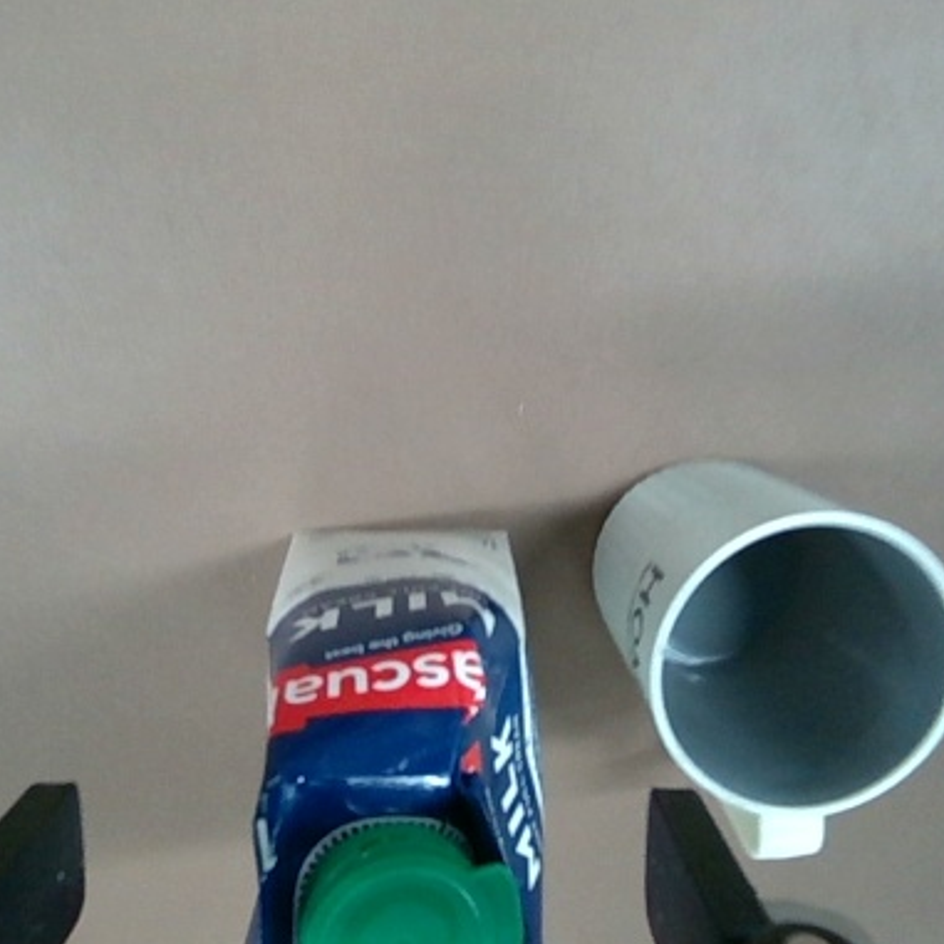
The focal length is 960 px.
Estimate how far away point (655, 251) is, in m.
0.32
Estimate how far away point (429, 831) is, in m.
0.15
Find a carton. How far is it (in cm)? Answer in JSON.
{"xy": [397, 744], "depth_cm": 15.8}
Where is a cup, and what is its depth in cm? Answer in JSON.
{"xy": [808, 650], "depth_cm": 31.4}
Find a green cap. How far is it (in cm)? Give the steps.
Pixel: (407, 937)
Endpoints: (293, 930), (524, 930)
Span in the image = 524 − 293 = 231 px
True span ≈ 3.6 cm
Depth = focal length × true span ÷ span in the image = 960 × 3.6 ÷ 231 = 15.0 cm
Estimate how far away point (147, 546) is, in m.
0.34
